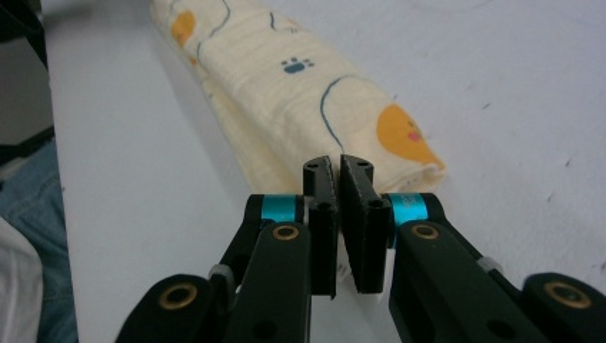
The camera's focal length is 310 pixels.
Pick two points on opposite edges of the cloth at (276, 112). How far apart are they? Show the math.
Actual size ≈ 8.2 cm
Edges: (238, 159), (331, 49)
Size in pixels = √((331 - 238)² + (159 - 49)²) = 144 px
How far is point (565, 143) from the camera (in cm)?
13.2
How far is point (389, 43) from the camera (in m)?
0.190
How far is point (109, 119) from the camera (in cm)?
22.5
